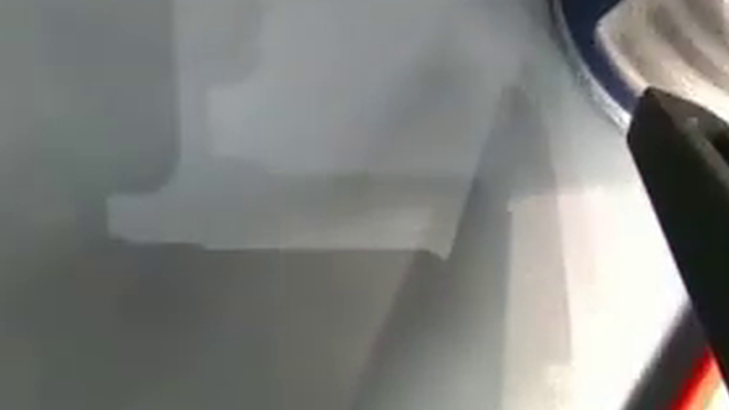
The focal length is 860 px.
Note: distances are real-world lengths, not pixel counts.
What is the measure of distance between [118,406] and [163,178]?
0.04 metres

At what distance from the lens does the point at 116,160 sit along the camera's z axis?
152 mm

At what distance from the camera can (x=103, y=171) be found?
151 millimetres

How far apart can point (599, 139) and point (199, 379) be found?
0.280 feet

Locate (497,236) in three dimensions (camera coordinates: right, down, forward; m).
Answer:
(0.023, 0.005, 0.160)

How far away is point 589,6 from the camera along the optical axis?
157 mm

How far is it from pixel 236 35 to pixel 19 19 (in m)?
0.04

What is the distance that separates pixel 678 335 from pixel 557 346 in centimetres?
2.2

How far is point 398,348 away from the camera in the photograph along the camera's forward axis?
0.15 meters

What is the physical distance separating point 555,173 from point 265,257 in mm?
56

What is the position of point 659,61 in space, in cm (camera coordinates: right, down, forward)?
(4.7, -2.4, 14.6)

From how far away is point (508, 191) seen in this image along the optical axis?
16.2 centimetres

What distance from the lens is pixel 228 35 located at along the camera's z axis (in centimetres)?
15.9

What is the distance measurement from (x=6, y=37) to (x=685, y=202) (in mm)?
118

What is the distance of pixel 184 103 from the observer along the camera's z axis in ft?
0.51

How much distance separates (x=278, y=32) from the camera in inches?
6.32

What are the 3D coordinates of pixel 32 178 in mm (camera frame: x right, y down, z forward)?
(-60, -5, 149)

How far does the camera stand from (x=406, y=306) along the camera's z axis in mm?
155
